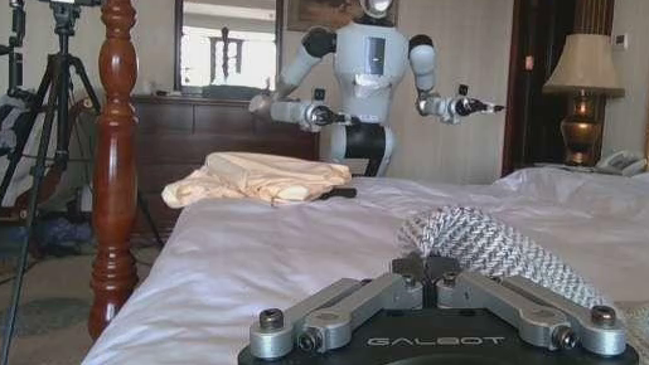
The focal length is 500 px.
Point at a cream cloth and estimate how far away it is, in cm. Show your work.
Position in the image: (270, 178)
Endpoints: (178, 180), (350, 173)
Apparent span = sqrt((350 - 178)**2 + (180 - 173)**2) = 172 px
True span ~ 47.7 cm
Distance from the camera = focal length * true span / apparent span = 500 * 47.7 / 172 = 138.7 cm
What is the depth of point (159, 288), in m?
0.65
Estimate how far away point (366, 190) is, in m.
1.56
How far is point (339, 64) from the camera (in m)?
1.91
